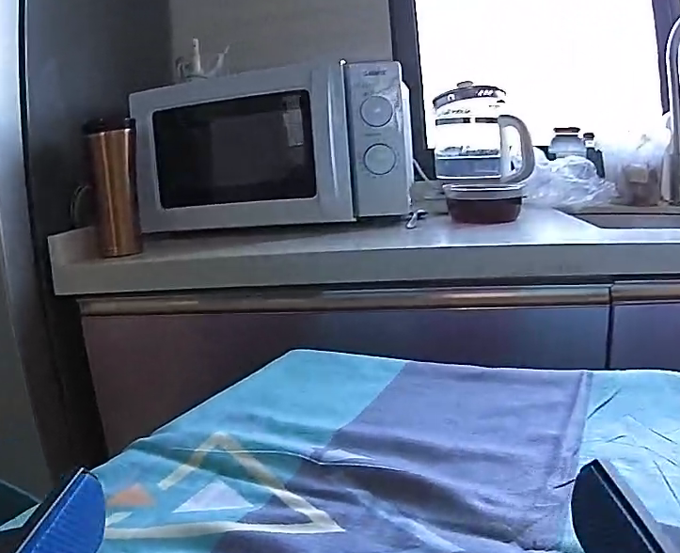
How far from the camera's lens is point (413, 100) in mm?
1241

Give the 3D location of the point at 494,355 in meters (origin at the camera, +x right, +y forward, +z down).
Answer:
(0.190, 0.689, 0.096)

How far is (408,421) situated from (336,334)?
0.305 meters

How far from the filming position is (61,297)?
30.71 inches

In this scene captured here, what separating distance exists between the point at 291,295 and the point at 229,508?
41.5 cm

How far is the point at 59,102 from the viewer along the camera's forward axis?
78.6 centimetres

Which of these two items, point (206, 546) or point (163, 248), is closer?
point (206, 546)

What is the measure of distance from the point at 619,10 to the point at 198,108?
3.368 ft

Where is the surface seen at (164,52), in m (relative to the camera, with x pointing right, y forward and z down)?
(-0.384, 1.168, -0.498)

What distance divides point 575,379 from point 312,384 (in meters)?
0.225

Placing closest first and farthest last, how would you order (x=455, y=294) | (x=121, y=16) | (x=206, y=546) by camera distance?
(x=206, y=546) < (x=455, y=294) < (x=121, y=16)

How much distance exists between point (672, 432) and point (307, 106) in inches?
26.08

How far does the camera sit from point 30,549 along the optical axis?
3.01 inches

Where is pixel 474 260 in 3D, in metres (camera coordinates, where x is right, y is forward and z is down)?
(0.159, 0.672, -0.020)

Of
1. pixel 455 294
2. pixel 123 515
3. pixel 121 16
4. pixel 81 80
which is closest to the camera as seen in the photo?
pixel 123 515

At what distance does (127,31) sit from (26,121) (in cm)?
39.3

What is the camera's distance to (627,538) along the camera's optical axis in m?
0.080

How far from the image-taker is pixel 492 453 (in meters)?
0.358

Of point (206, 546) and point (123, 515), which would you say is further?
point (123, 515)

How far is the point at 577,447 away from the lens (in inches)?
13.83

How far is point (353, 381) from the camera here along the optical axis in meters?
0.495

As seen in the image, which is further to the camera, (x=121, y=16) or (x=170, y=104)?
(x=121, y=16)

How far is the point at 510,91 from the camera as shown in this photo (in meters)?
1.274
